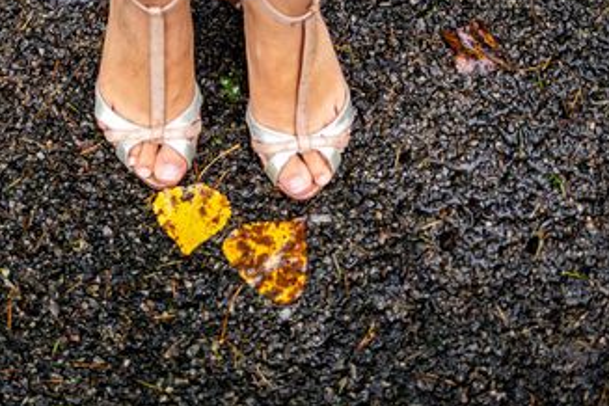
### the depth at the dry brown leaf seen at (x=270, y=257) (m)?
1.039 m

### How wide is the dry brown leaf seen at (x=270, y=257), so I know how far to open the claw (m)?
0.067 m

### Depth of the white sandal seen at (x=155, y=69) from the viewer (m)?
1.003 m

